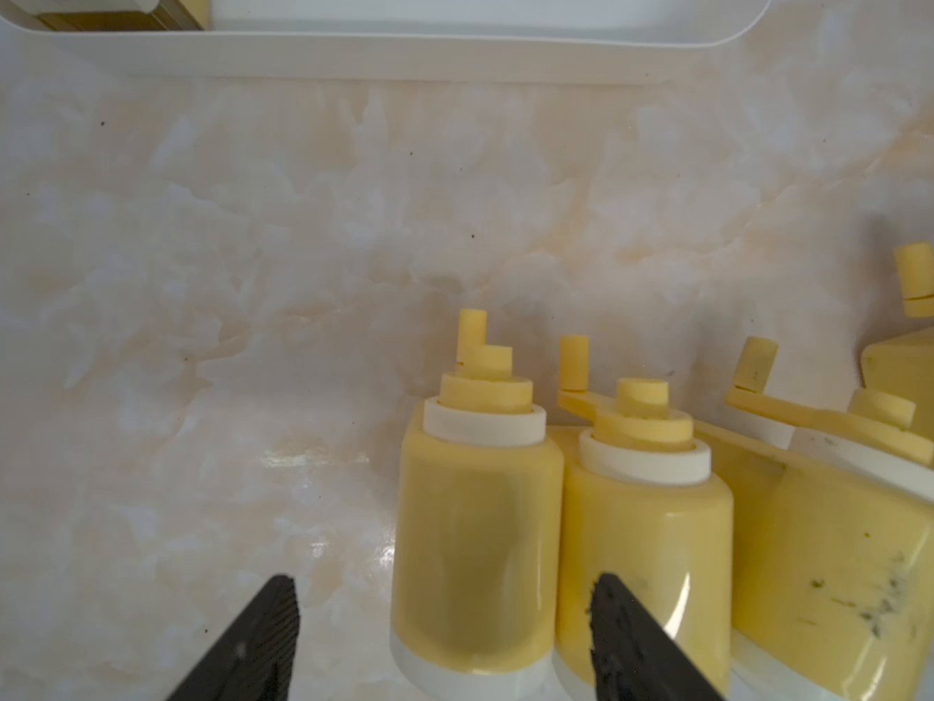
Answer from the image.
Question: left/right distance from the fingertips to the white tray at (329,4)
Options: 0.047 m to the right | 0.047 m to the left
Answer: 0.047 m to the left

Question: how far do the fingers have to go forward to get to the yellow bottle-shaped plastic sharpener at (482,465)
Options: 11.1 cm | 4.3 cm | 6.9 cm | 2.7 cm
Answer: 2.7 cm

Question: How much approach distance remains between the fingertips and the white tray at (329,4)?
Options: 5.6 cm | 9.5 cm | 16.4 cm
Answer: 16.4 cm

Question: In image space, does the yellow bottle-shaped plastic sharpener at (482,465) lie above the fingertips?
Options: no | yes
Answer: yes

